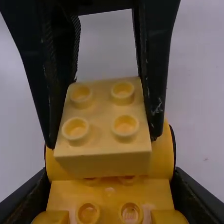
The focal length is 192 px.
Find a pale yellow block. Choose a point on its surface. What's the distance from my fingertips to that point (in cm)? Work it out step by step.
Where the fingertips would meet: at (111, 179), depth: about 9.5 cm
Pale yellow block: at (104, 129), depth: about 6.7 cm
Ahead = object depth - fingertip depth = 6.7 - 9.5 = -2.8 cm
Right of the fingertips: about -0.3 cm
Down from the fingertips: about -2.8 cm
Total distance = sqrt(ahead^2 + right^2 + down^2) = sqrt((-2.8)^2 + (-0.3)^2 + (-2.8)^2) = 4.0 cm
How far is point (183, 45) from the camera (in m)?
0.181
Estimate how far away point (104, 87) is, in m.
0.079
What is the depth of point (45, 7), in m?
0.062
